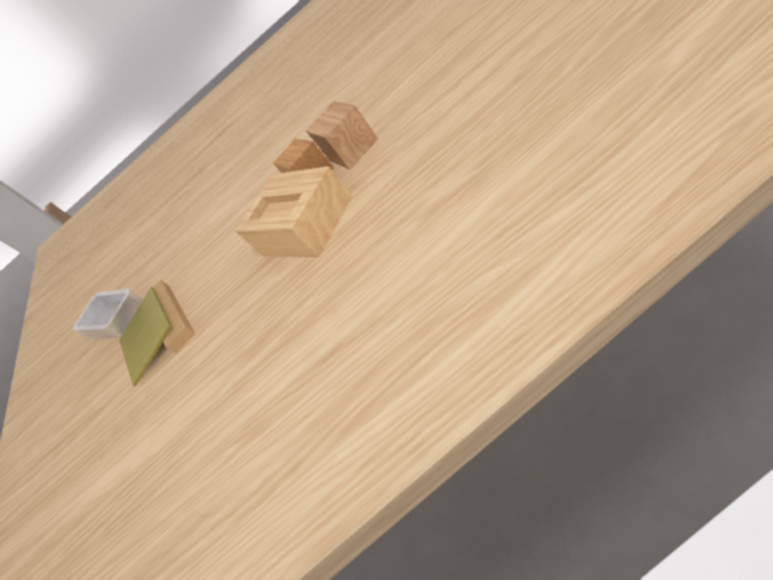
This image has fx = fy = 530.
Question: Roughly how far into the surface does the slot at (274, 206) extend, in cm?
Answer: 1.2 centimeters

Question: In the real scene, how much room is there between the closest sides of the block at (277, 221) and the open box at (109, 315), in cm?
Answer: 22.0 centimeters

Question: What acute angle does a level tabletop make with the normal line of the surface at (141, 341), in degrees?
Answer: 76 deg

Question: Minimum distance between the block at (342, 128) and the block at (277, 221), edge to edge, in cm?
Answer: 4.5 centimeters

